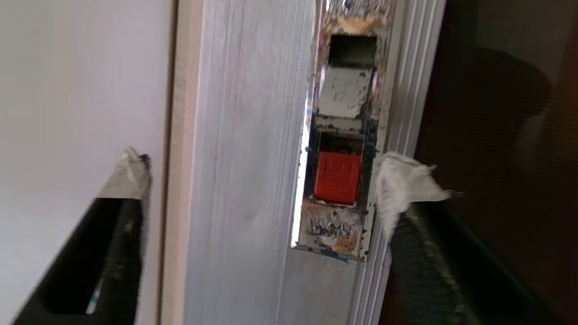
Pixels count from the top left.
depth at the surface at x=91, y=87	406 millimeters
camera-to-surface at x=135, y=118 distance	403 millimeters
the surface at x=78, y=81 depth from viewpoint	408 millimeters
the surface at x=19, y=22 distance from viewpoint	408 millimeters
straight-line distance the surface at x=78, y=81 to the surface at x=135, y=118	63 millimeters
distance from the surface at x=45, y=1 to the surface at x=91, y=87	84 millimeters
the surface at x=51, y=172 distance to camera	434 millimeters
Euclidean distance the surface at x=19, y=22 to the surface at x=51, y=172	139 millimeters
